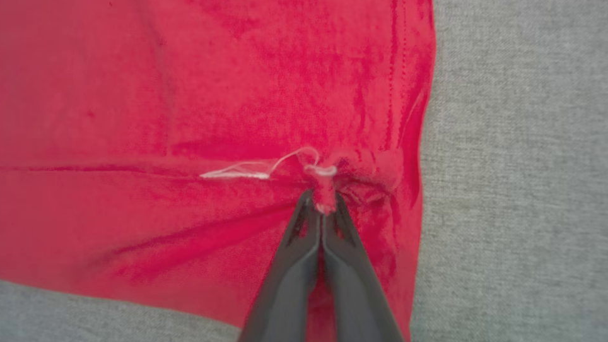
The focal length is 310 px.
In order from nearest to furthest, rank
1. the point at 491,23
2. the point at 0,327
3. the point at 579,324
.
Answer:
1. the point at 579,324
2. the point at 491,23
3. the point at 0,327

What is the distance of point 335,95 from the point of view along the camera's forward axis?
129 millimetres

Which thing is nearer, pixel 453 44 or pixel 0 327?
pixel 453 44

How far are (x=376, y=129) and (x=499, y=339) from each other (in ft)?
0.279

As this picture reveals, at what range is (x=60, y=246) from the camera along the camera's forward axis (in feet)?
0.473

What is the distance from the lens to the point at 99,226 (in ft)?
0.464

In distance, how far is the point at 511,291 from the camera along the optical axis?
0.105 meters

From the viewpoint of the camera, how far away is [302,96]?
0.133 m

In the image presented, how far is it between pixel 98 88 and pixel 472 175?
17.9 cm

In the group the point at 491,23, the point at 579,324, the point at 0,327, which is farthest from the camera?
the point at 0,327

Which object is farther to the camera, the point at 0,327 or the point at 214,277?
the point at 0,327

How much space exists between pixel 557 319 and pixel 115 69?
217mm

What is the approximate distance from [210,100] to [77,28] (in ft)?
0.341

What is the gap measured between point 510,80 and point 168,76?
14.8 centimetres

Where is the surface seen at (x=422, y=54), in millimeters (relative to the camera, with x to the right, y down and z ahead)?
(48, -47, 124)

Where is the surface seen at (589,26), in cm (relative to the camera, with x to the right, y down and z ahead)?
(11.4, -5.8, 11.8)

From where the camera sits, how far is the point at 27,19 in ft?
0.604

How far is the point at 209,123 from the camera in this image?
137 mm

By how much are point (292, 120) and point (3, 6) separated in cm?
21.9

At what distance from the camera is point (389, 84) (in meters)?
0.124

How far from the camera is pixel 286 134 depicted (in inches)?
5.13

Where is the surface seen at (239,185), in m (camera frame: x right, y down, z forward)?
(-0.027, 0.006, 0.130)

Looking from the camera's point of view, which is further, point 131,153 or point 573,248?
point 131,153
